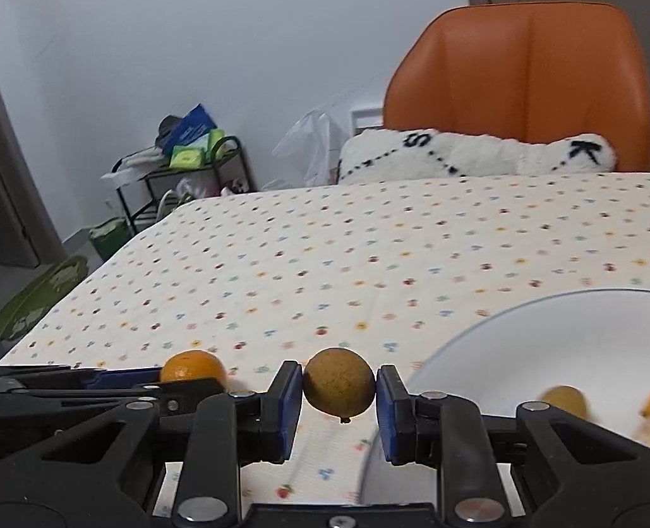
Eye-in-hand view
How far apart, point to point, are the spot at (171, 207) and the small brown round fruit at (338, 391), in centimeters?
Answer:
188.6 centimeters
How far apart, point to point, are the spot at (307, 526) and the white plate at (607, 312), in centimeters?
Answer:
20.5 centimeters
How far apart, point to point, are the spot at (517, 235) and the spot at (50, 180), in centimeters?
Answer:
280.9 centimeters
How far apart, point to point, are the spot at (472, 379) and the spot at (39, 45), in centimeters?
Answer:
274.0 centimeters
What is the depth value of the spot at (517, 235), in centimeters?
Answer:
34.6 centimeters
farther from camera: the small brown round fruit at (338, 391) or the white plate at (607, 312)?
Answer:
the white plate
